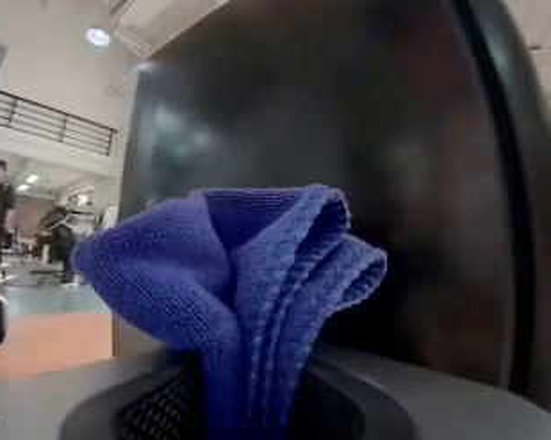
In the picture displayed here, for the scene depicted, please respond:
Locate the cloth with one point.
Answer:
(245, 277)

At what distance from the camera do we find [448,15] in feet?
0.386

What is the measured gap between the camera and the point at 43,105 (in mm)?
4461

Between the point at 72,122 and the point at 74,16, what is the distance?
8.423 ft

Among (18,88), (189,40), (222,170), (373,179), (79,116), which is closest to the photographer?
(373,179)

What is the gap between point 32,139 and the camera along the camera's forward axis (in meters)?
4.370

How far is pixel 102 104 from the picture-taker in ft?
18.766

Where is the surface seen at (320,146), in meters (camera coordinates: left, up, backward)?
(-0.027, 0.043, -0.156)

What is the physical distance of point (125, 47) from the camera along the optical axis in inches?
217.17

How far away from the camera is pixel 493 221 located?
0.344 feet

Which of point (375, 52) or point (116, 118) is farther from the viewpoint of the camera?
point (116, 118)

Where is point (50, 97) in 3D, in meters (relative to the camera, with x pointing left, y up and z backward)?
(5.041, 2.766, -4.540)

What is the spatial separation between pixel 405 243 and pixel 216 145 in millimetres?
152

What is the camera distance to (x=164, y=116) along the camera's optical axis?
0.826 feet

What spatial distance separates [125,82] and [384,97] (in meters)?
7.605

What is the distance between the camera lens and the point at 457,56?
11.6cm

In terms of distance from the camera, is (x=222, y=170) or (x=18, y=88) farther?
(x=18, y=88)

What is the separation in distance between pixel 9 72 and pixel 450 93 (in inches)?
288.86
